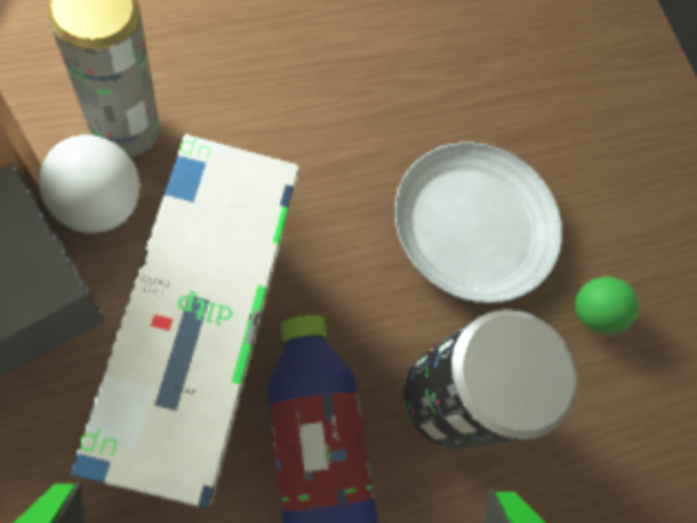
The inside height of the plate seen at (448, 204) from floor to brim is 1.3 centimeters.
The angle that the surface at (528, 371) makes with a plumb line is 90°.
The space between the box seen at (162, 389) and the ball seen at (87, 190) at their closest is 3.9 centimeters.
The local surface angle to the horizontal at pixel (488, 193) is 0°.
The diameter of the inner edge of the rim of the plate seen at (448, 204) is 13.1 centimeters.
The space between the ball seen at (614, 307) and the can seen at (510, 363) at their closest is 7.8 centimeters.
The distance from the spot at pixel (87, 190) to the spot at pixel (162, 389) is 16.7 centimeters.
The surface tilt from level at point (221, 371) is 0°.
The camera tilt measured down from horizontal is 67°.
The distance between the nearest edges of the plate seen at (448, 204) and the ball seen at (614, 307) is 2.6 centimeters.
